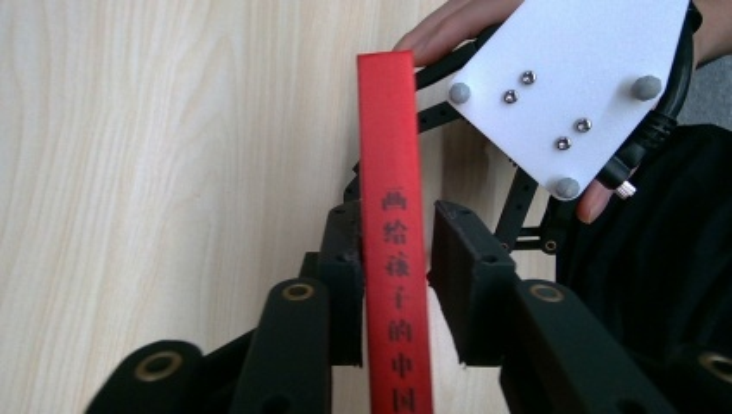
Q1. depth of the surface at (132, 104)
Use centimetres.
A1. 24.3 cm

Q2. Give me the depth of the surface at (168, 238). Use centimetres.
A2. 23.4 cm

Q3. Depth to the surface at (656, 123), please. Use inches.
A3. 4.9 in

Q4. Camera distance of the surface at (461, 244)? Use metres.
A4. 0.086 m

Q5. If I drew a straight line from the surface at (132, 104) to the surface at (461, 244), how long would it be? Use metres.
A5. 0.247 m

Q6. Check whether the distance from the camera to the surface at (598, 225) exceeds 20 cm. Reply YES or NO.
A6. YES

